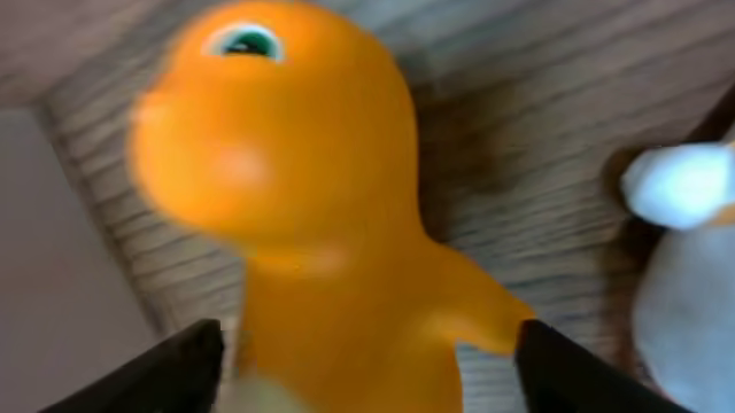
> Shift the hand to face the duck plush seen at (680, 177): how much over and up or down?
7.9 cm to the right; 3.9 cm up.
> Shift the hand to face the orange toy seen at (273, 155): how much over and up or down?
1.5 cm to the left; 5.2 cm up.
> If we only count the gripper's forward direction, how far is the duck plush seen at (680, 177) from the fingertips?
1.5 cm.
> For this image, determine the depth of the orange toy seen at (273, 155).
6.4 cm.
